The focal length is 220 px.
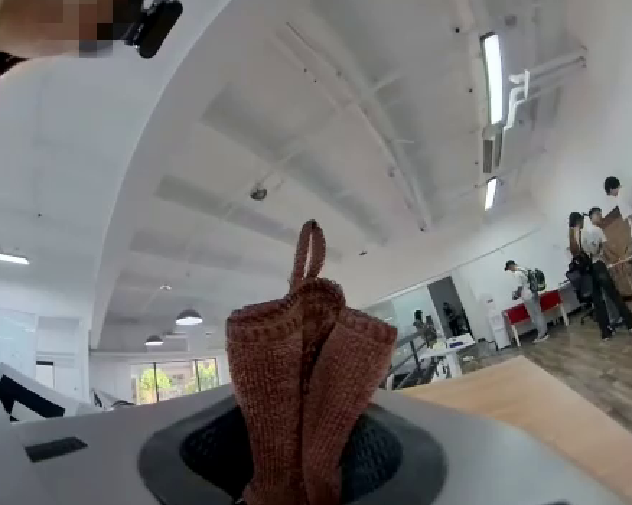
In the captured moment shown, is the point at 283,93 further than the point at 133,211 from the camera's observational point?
Yes

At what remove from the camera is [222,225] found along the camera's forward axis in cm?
399.0

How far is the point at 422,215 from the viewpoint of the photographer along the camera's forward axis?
17.133ft

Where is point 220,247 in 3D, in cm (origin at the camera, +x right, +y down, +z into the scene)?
(-212.0, -13.8, 456.9)

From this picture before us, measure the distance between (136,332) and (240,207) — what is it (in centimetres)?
606.6

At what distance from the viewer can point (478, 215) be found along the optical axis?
5385 millimetres

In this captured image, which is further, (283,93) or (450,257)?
(450,257)

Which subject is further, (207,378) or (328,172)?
(207,378)

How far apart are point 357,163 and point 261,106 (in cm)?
174.4

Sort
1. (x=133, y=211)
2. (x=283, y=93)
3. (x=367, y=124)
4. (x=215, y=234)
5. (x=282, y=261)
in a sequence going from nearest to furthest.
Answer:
(x=133, y=211) < (x=283, y=93) < (x=367, y=124) < (x=215, y=234) < (x=282, y=261)

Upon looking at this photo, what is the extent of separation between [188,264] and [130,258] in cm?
131.8

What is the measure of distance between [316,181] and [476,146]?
119.31 inches

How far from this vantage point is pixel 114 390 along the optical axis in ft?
14.274

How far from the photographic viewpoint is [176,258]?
4289mm

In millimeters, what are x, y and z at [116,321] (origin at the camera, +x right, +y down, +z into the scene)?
(-6499, 2115, 5210)

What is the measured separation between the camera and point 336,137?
292.8cm

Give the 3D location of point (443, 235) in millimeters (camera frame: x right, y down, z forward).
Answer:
(3649, -524, 5899)

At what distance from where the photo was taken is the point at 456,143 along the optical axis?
10.827ft

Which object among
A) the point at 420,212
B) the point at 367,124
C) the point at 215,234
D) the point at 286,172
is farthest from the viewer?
the point at 420,212

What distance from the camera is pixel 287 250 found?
5.484m

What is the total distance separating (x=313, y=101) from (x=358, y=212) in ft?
8.999

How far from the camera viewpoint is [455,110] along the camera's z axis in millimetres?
2691

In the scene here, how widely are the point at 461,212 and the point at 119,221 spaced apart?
712.8cm
